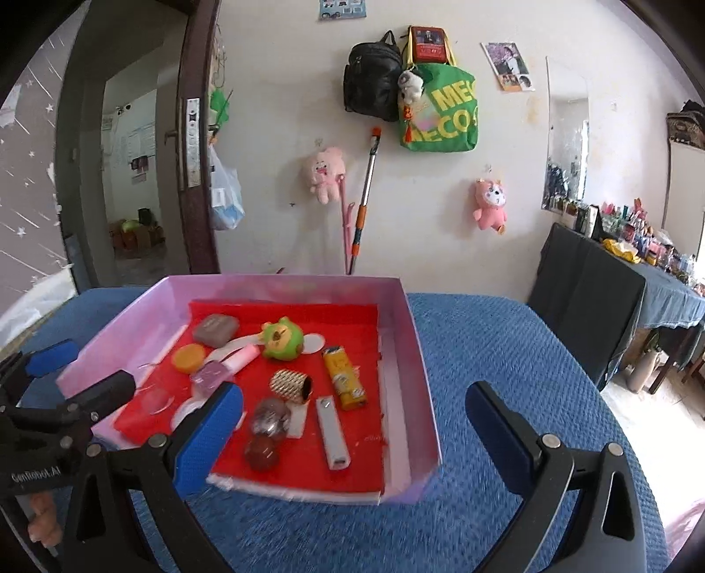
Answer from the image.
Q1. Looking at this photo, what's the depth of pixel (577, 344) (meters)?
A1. Around 0.853 meters.

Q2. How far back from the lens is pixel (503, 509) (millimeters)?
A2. Depth: 128 millimeters.

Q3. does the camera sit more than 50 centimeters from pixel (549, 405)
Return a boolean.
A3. false

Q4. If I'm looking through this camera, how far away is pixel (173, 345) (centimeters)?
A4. I'd say 27.9 centimeters.

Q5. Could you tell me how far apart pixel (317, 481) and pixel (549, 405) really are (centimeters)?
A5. Just about 22.8 centimeters.

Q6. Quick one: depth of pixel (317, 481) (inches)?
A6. 6.2 inches from the camera.

